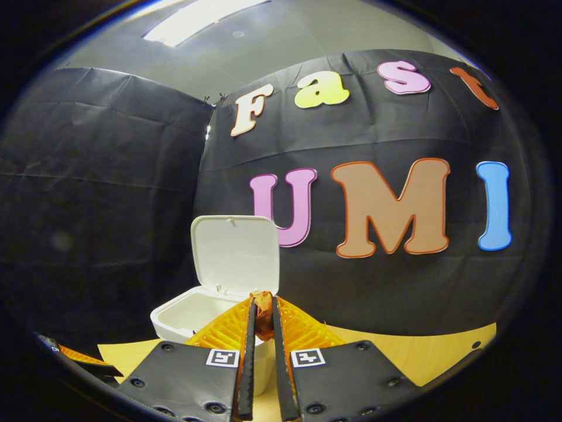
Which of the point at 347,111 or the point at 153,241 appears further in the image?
the point at 153,241

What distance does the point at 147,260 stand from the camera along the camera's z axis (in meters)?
0.735

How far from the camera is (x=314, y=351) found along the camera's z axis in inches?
2.36

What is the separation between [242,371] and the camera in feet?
0.158

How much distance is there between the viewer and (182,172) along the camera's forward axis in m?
0.945

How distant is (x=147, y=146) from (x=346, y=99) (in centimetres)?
95.9

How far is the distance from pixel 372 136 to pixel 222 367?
0.664m

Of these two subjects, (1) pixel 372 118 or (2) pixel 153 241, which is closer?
(1) pixel 372 118

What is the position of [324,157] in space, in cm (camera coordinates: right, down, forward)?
(14.7, -20.6, 61.8)

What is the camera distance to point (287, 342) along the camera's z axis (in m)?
0.074

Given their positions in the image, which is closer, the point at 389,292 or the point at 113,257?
the point at 389,292

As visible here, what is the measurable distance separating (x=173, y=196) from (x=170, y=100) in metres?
0.717

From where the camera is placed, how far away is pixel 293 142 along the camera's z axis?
0.691m

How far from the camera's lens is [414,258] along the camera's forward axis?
433 mm

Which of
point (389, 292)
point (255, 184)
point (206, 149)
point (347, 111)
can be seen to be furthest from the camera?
point (206, 149)

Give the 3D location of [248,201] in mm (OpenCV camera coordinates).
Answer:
(-130, -44, 777)

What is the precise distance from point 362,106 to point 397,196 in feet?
1.242

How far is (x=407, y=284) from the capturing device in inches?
17.09

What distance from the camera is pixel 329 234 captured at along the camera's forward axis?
1.941 feet

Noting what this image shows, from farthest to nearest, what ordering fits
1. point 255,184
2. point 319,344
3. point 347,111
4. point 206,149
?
point 206,149 → point 255,184 → point 347,111 → point 319,344

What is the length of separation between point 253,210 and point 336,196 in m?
0.333

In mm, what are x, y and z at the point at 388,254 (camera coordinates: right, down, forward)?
(313, 129, 481)

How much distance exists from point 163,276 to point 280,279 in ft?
1.984
